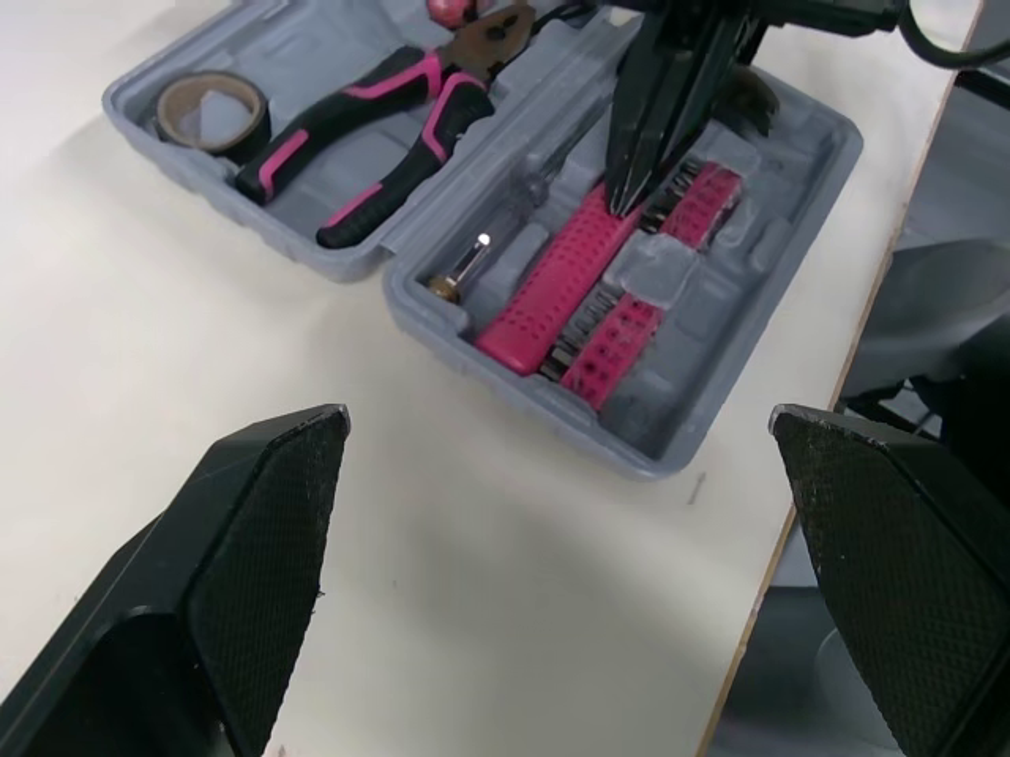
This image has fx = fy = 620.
Question: What does the tape roll at (183, 95) measure across?
(a) 1.7 inches
(b) 3.4 inches
(c) 6.7 inches
Answer: (a) 1.7 inches

Question: How far is the pliers at (450, 74) from the tape roll at (183, 95)?
(a) 6.5 inches
(b) 10.1 inches
(c) 15.8 inches
(d) 4.1 inches
Answer: (d) 4.1 inches

